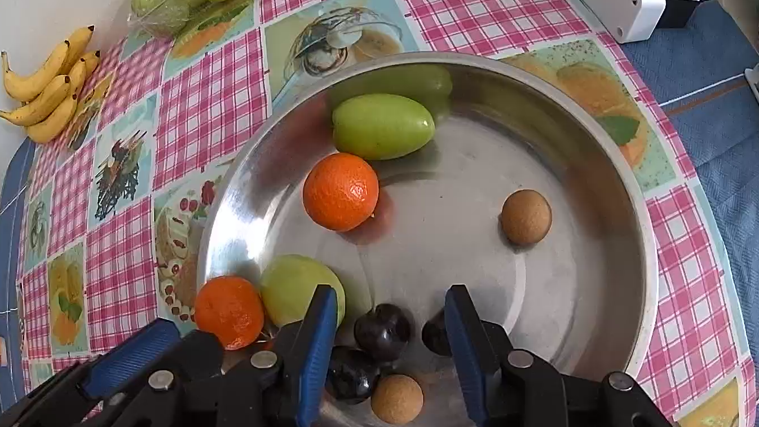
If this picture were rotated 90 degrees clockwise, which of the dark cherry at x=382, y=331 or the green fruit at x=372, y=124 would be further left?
the dark cherry
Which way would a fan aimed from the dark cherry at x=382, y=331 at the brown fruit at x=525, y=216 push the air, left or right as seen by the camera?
right
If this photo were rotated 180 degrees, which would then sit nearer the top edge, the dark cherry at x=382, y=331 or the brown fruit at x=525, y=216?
the dark cherry
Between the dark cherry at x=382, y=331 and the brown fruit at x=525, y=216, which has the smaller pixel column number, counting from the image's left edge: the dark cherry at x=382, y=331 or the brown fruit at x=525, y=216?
the dark cherry
